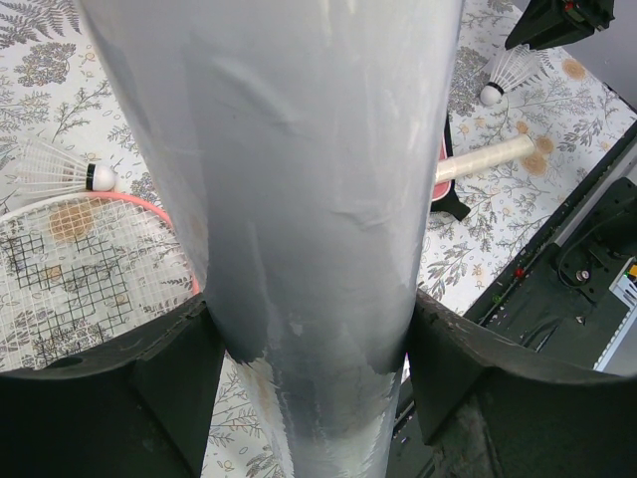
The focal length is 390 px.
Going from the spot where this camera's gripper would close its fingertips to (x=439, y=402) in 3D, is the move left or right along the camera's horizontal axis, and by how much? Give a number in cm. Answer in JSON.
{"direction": "right", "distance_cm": 3.4}

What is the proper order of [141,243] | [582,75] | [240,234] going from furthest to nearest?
[582,75]
[141,243]
[240,234]

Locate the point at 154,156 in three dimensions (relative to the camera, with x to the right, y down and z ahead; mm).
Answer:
(-30, -16, 71)

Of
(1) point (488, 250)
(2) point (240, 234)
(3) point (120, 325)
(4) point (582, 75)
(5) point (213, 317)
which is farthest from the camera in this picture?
(4) point (582, 75)

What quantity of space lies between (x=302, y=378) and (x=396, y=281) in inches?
1.58

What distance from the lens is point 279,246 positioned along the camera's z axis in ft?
0.248

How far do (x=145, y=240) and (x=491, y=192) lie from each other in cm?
41.2

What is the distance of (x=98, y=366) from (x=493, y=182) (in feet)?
1.688

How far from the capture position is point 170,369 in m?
0.089

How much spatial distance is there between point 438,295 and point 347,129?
39.6cm

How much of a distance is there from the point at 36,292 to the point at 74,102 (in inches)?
8.41

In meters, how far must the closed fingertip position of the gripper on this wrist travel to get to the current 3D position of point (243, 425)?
0.255

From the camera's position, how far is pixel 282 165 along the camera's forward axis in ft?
0.210

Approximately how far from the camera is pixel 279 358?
103 mm

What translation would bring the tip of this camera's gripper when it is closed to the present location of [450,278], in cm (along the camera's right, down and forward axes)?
(15.0, 2.1, 29.0)

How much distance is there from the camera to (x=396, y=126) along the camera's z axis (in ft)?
0.215

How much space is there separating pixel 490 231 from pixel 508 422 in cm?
44.5

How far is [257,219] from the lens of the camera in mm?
72

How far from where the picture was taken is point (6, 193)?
1.233 ft

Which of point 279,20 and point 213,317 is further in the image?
point 213,317

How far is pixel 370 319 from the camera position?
0.096 metres

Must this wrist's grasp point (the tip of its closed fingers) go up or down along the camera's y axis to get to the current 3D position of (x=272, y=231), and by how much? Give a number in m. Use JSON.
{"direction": "up", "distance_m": 0.021}

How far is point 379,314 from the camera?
0.097 m

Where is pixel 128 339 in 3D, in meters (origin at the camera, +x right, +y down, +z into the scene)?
(-0.044, 0.022, 0.089)

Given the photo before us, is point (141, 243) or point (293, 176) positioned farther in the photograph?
point (141, 243)

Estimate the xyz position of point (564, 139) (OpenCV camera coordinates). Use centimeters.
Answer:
(35.2, -14.7, 55.1)

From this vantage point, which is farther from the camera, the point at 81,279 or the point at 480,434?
the point at 81,279
